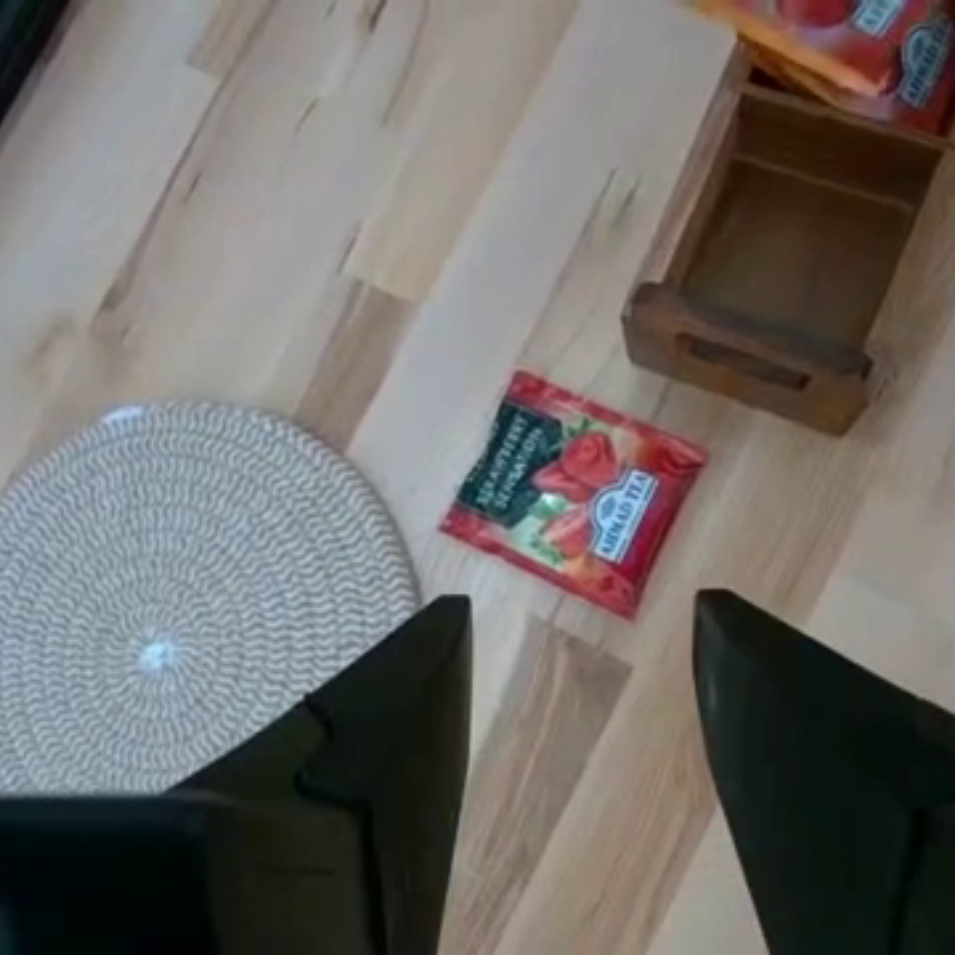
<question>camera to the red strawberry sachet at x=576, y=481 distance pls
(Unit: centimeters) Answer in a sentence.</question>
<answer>The range from the camera to the red strawberry sachet at x=576, y=481 is 30.3 centimeters.</answer>
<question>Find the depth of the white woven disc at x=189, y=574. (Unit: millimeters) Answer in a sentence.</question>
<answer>From the viewpoint of this photo, the white woven disc at x=189, y=574 is 323 millimeters away.</answer>
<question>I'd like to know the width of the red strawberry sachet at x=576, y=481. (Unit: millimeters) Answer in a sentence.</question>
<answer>For the red strawberry sachet at x=576, y=481, the width is 70 millimeters.</answer>
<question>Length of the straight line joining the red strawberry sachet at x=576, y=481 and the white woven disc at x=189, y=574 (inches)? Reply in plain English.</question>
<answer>Straight-line distance, the red strawberry sachet at x=576, y=481 to the white woven disc at x=189, y=574: 5.9 inches.</answer>
